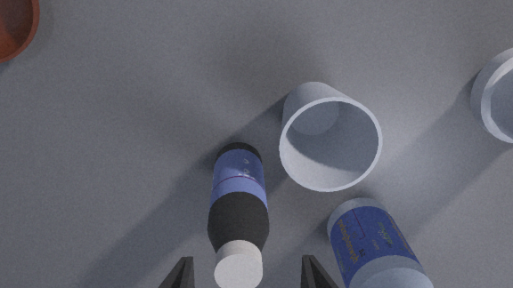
> Along the gripper's axis, how far is the bowl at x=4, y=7 ahead of the jaws? Give it in centimeters.
23.7
> How far in front of the end effector tip, along its axis, is the cup? Give it in centimeters.
23.1
> In the direction the gripper is pointing, how far off is the point at x=42, y=284? Give it in centimeters.
23.8
> Tell me if the cup is further right than the fingers. Reply YES or NO.
YES
> the depth at the bottle at x=238, y=217? Give it in centimeters.
27.3
> Sideways move to line up with the bottle at x=238, y=217, please. Give it in centimeters.
0.7 to the left
> How far do the fingertips need to slide left or right to match up with the bowl? Give it in centimeters.
19.6 to the left
